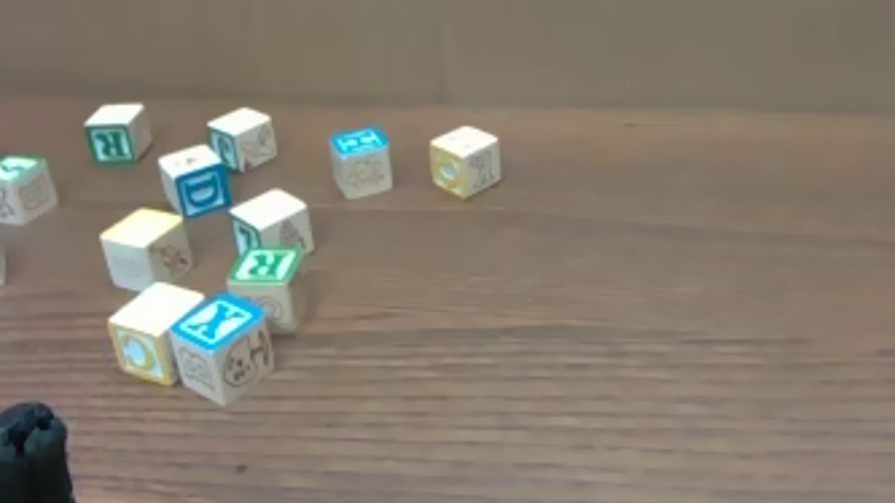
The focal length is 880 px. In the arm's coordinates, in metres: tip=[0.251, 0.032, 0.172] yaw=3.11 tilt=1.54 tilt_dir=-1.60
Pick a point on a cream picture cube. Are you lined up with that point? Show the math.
Cream picture cube: pixel (146, 246)
Where the gripper would land if it went straight down: below the picture
Gap right in the picture ≈ -0.196 m
Gap up in the picture ≈ 0.294 m
Picture right, in the arm's axes = (cos(yaw), sin(yaw)) = (cos(3.11), sin(3.11)) = (-1.000, 0.032)
Picture up, in the arm's axes = (-sin(yaw), cos(yaw)) = (-0.032, -1.000)
Move = gap right × picture right + gap up × picture up = -0.196 × (-1.000, 0.032) + 0.294 × (-0.032, -1.000) = (0.187, -0.300) m
Target = tip + move = (0.251, 0.032) + (0.187, -0.300) = (0.438, -0.268) m
Length of the move = √(0.187² + (-0.300)²) = 0.354 m
Lined up (within 0.02 m)? 0.354 ≥ 0.02, so no
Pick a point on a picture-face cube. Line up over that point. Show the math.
Picture-face cube: pixel (224, 353)
Where the gripper would land if it went straight down: below the picture
Gap right in the picture ≈ -0.132 m
Gap up in the picture ≈ 0.214 m
Picture right, in the arm's axes = (cos(yaw), sin(yaw)) = (cos(3.11), sin(3.11)) = (-1.000, 0.032)
Picture up, in the arm's axes = (-sin(yaw), cos(yaw)) = (-0.032, -1.000)
Move = gap right × picture right + gap up × picture up = -0.132 × (-1.000, 0.032) + 0.214 × (-0.032, -1.000) = (0.125, -0.218) m
Target = tip + move = (0.251, 0.032) + (0.125, -0.218) = (0.376, -0.186) m
Length of the move = √(0.125² + (-0.218)²) = 0.251 m
Lined up before moving (within 0.02 m)? 0.251 ≥ 0.02, so no
